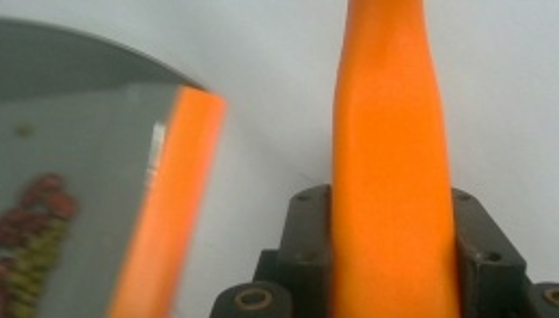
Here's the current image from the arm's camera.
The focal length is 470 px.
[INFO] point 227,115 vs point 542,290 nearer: Point 542,290.
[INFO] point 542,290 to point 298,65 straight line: 0.144 meters.
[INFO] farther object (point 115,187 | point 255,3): Point 255,3.
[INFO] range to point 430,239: 0.080 meters.
